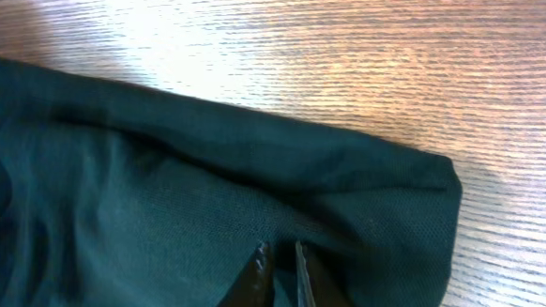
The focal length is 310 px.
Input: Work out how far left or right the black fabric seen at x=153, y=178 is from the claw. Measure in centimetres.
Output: left 6.3 centimetres
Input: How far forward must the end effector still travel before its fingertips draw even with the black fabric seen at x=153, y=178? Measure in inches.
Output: 1.8 inches
